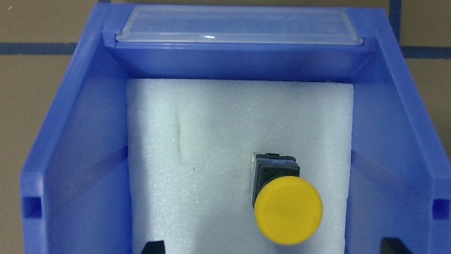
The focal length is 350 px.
lateral/vertical alignment correction for the yellow cap at x=288, y=207
No need to be exact.
13mm to the right, 6mm up
Suppose you drive the end effector forward by 70mm. Would you still come up short of the yellow cap at x=288, y=207? Answer yes or no.
No
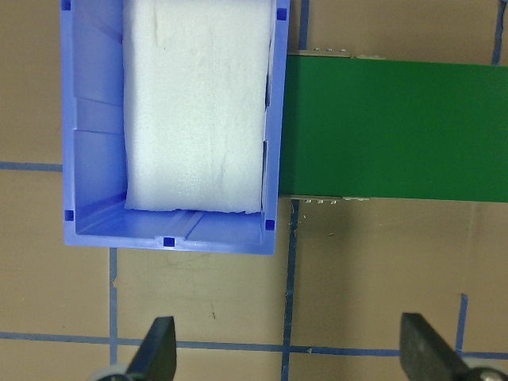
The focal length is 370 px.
lateral/vertical alignment correction for the green conveyor belt
No need to be exact.
115mm to the right, 98mm up
Suppose you drive the end effector forward by 350mm. Would you still come up short of the green conveyor belt? Answer yes or no.
No
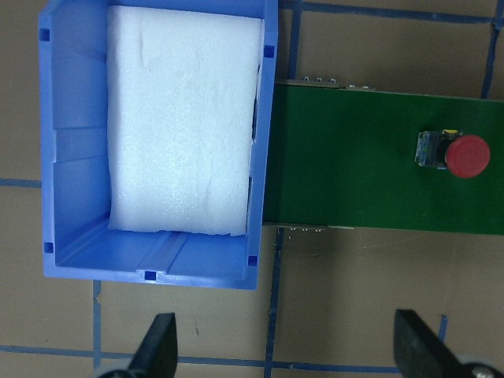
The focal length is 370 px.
lateral/vertical alignment correction for the red button
No need to be exact.
179mm to the right, 69mm up
Suppose you drive the end effector forward by 180mm. Would you still come up short of the green conveyor belt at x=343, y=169? Answer yes or no.
Yes
